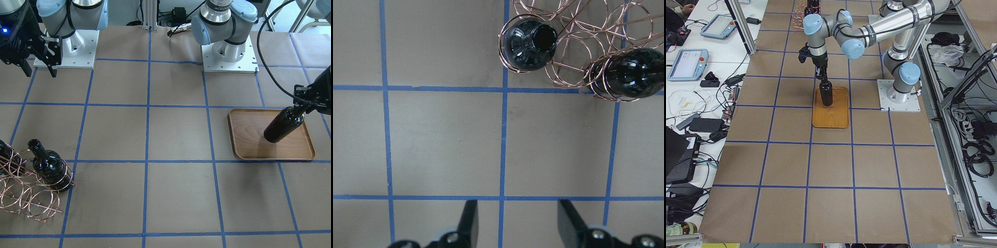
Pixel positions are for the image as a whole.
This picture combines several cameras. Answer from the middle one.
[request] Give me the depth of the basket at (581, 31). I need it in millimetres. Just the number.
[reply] 473
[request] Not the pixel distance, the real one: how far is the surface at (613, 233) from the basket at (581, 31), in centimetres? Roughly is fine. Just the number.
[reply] 45
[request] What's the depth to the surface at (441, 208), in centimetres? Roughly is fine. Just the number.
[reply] 54
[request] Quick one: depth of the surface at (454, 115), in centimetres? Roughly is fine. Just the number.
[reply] 50
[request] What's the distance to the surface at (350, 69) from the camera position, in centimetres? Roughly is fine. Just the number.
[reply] 48
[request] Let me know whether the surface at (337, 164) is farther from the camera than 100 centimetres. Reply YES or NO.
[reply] NO
